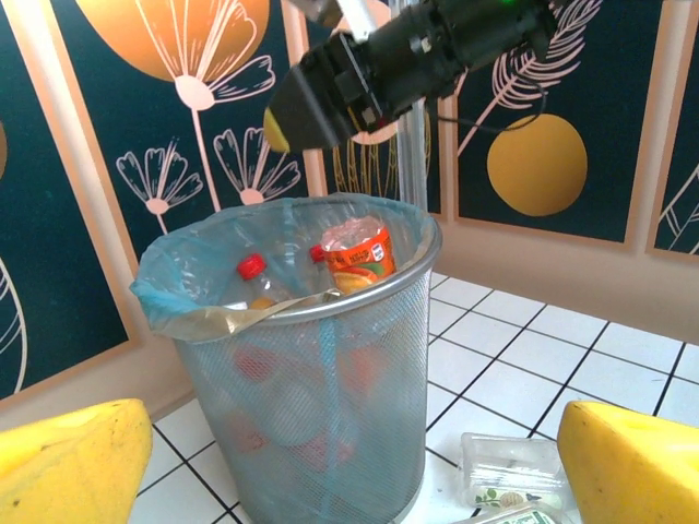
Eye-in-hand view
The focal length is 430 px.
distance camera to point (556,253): 78.6 cm
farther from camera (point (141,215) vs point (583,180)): point (583,180)
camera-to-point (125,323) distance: 57.9 cm
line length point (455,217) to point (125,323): 65.0 cm
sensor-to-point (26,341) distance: 50.1 cm
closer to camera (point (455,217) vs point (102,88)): point (102,88)
